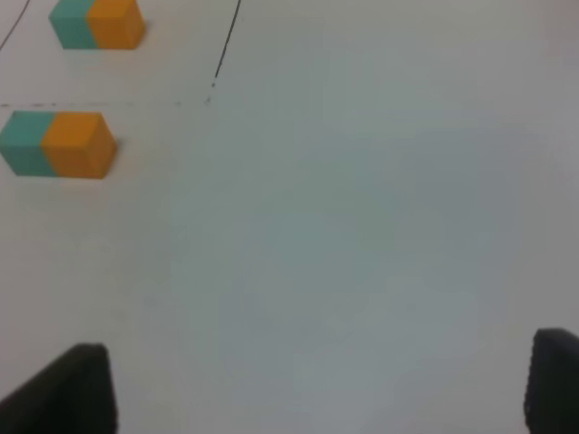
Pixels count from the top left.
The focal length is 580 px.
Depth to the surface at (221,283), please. The distance from the camera to the surface at (221,283) is 16.4 inches.
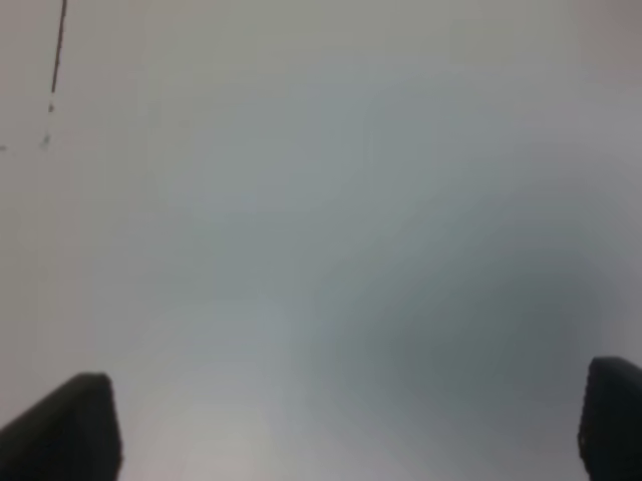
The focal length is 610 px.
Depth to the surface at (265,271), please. The distance from the camera to the surface at (265,271) is 14.0 inches.
